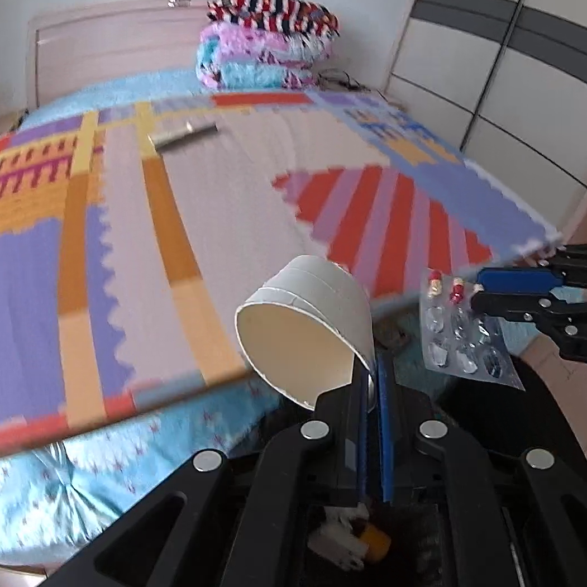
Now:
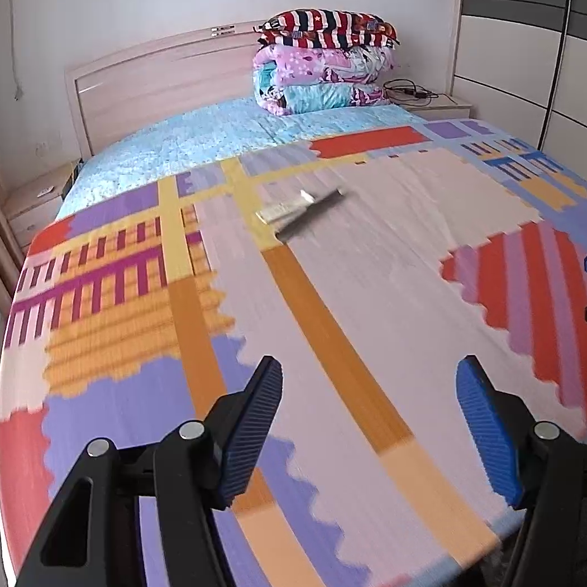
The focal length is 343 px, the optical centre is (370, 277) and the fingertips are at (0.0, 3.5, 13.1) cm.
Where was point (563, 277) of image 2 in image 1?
[390, 204]
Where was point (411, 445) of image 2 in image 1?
[197, 283]
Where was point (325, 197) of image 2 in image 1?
[203, 129]
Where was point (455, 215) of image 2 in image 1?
[306, 151]
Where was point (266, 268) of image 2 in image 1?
[140, 170]
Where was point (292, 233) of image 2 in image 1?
[169, 150]
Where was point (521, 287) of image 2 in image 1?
[342, 202]
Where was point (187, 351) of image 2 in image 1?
[68, 217]
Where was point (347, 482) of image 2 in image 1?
[140, 301]
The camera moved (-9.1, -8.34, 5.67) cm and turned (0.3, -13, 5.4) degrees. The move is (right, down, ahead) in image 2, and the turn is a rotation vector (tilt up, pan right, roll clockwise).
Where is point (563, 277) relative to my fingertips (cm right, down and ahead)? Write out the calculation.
Same point in image 1: (390, 204)
Lens distortion: too large to triangulate
Estimated depth ≈ 29.4 cm
Right of the camera ≈ 18.7 cm
Down from the camera ≈ -0.1 cm
From the fingertips = (right, down, depth) - fingertips = (18.7, -0.1, 29.4) - (0.0, 3.5, 13.1) = (18.7, -3.6, 16.3) cm
Between the fingers? no
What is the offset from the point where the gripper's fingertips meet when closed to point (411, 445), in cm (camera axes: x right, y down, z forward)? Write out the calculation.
Same point in image 1: (197, 283)
Lens distortion: too large to triangulate
Estimated depth ≈ 18.2 cm
Right of the camera ≈ 2.4 cm
Down from the camera ≈ 9.8 cm
From the fingertips = (right, down, depth) - fingertips = (2.4, 9.8, 18.2) - (0.0, 3.5, 13.1) = (2.4, 6.3, 5.1) cm
Between the fingers? no
